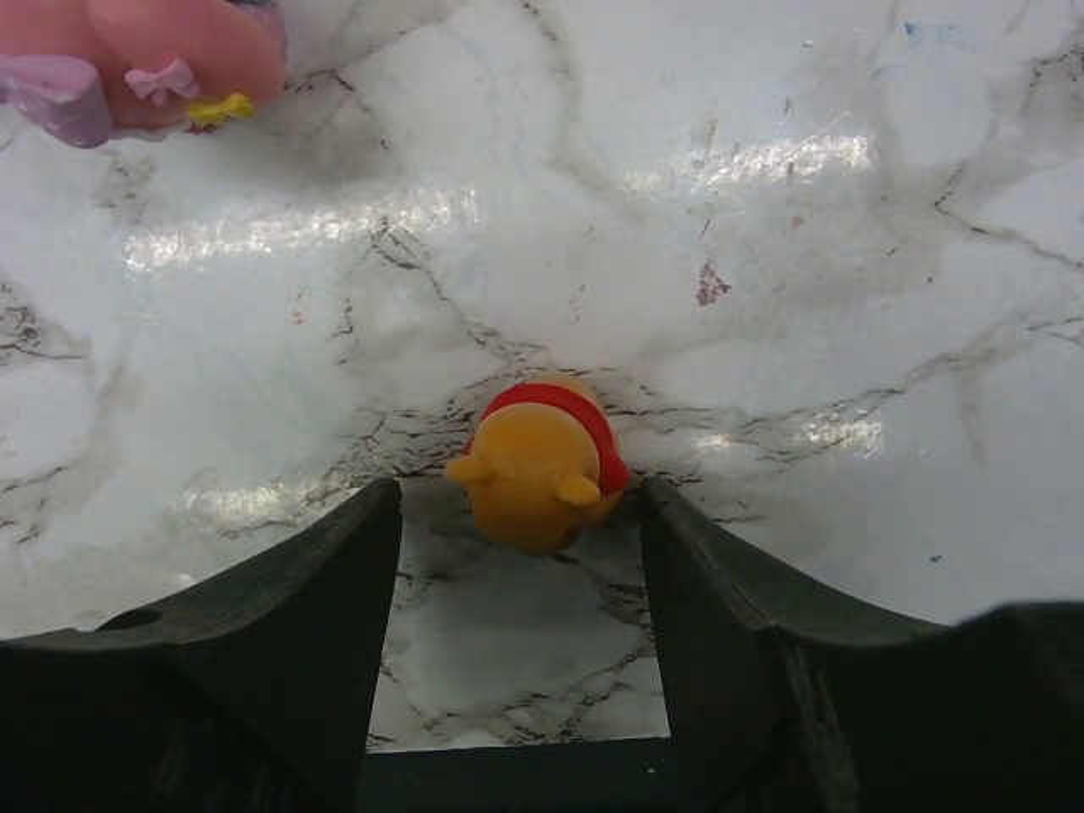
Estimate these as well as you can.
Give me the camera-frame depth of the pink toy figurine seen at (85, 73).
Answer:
0.092 m
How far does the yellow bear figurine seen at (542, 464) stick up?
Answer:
0.038 m
